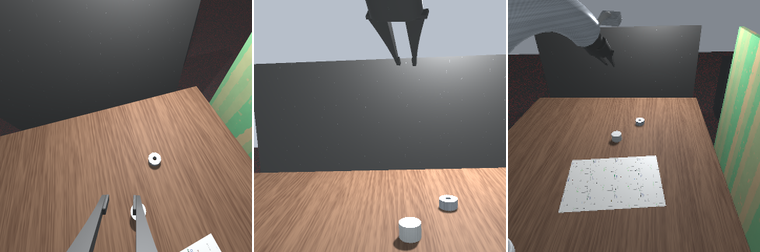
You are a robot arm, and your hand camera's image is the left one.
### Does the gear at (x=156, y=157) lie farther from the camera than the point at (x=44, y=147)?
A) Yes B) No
B)

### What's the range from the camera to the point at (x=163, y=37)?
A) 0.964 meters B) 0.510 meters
B)

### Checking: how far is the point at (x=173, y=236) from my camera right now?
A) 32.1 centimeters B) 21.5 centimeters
A)

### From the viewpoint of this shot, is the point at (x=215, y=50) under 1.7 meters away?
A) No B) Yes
A)

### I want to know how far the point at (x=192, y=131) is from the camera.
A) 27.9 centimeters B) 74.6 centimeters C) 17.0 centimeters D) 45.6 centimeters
D)

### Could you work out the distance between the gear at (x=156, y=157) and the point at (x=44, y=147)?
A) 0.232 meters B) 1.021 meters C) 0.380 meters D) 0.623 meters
C)

